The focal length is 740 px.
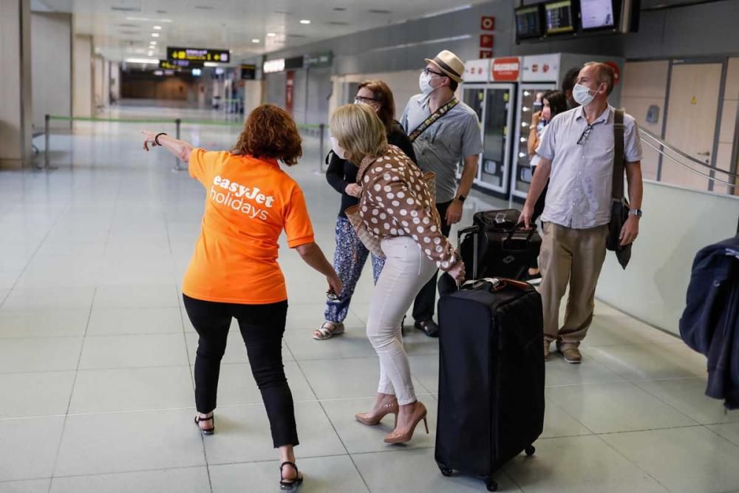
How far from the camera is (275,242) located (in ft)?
9.02

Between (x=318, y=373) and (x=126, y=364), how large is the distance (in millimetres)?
1027

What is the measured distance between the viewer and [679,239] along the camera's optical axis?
15.9 ft

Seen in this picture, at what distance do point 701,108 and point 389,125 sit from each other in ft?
21.6

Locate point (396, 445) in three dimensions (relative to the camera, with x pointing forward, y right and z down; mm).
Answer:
(3150, 114, 841)

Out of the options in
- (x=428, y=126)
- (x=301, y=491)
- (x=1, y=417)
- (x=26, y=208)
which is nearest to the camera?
(x=301, y=491)

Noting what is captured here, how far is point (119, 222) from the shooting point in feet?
26.4

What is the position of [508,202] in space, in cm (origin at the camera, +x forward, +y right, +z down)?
(1171, 218, -69)

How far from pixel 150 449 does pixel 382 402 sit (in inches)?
39.0

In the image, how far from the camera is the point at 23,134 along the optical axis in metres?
12.8

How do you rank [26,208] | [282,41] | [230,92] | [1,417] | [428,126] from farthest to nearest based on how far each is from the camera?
1. [230,92]
2. [282,41]
3. [26,208]
4. [428,126]
5. [1,417]

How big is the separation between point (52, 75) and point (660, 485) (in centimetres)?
2361

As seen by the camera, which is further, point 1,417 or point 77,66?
point 77,66

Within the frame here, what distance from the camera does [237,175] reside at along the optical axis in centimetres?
263

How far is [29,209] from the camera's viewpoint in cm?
852

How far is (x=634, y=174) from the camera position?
13.3 ft

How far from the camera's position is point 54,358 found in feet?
13.2

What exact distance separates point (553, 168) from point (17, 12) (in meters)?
11.2

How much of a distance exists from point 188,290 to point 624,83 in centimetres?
906

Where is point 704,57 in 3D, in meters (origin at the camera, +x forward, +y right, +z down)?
(8.94, 4.02, -2.27)

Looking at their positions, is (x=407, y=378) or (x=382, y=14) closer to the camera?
(x=407, y=378)

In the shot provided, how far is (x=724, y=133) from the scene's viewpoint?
8766mm
